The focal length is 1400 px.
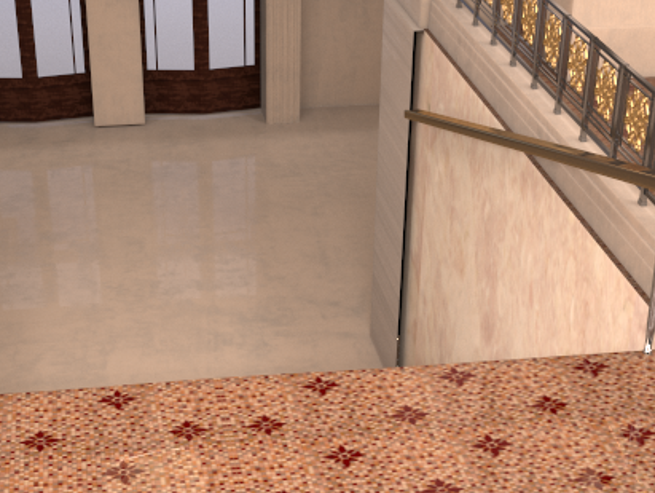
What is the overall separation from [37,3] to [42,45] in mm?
486

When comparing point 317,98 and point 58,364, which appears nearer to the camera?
point 58,364

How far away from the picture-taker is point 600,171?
6382 millimetres

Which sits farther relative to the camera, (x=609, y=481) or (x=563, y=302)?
(x=563, y=302)

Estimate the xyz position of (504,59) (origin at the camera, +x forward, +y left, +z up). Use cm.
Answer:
(895, -107, 111)

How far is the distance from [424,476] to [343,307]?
26.4 feet

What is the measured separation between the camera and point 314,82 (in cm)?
1825

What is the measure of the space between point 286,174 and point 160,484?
37.0 ft

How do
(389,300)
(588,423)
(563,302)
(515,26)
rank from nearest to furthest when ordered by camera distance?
(588,423), (563,302), (515,26), (389,300)

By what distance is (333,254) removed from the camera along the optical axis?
14219 millimetres

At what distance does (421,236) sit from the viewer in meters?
10.8

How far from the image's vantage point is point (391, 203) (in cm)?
1146

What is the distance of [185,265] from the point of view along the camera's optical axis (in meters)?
13.9

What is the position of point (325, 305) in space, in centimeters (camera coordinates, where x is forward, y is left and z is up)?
(1317, 2, -55)

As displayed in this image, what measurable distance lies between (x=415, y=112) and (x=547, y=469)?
5.04 meters

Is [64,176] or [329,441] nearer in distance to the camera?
[329,441]

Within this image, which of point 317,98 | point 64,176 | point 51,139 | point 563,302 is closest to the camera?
point 563,302

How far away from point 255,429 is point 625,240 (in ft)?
7.57

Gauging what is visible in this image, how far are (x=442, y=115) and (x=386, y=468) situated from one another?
15.4 feet

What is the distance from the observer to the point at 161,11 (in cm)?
1745

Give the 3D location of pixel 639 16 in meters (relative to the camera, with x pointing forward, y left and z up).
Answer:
(9.35, -1.96, 1.41)

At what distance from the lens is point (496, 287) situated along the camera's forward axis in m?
8.84

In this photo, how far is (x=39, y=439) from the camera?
5290 millimetres
